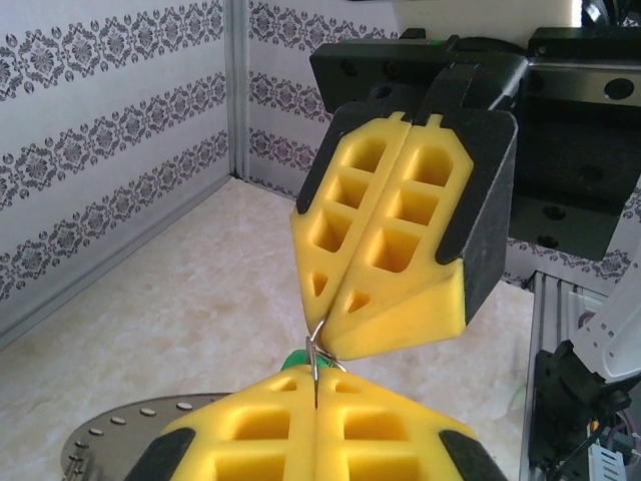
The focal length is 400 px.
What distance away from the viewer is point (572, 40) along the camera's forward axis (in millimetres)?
101

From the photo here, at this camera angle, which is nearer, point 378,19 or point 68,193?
point 68,193

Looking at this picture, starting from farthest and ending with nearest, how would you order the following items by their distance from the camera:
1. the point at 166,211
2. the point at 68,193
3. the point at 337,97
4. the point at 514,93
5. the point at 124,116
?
1. the point at 166,211
2. the point at 124,116
3. the point at 68,193
4. the point at 337,97
5. the point at 514,93

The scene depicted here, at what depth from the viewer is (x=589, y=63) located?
0.332 feet

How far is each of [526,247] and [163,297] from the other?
2.299ft

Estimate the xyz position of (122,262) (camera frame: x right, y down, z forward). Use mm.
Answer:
(-350, 33, 718)

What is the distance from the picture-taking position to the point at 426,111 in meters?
0.105

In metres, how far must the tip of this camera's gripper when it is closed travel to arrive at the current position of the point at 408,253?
0.040

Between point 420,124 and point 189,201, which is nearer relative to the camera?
point 420,124

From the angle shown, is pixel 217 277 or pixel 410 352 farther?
pixel 217 277

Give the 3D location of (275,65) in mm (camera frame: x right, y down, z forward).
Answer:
(-80, -376, 829)

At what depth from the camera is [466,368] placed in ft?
2.032

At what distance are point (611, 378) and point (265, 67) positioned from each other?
0.797 metres

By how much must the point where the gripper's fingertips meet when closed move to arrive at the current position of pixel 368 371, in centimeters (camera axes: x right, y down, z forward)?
(8.2, 15.9, 50.4)

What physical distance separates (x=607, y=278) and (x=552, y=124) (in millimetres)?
816

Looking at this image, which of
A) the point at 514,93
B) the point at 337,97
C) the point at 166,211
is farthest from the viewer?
the point at 166,211

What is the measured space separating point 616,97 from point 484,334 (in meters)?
0.645

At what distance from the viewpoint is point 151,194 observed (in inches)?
31.15

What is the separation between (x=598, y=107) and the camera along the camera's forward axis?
0.342 ft

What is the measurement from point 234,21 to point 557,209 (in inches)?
32.87

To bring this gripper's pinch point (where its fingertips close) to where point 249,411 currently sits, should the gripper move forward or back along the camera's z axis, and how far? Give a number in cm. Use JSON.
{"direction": "back", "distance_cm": 2.1}

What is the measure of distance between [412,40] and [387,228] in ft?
0.220

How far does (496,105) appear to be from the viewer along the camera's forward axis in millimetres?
98

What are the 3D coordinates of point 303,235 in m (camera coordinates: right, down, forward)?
(-0.003, -0.002, 0.112)

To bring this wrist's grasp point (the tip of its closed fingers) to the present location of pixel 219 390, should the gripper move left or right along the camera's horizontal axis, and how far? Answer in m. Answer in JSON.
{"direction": "left", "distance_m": 0.133}

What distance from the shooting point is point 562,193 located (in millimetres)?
123

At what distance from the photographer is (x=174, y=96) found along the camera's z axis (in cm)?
75.0
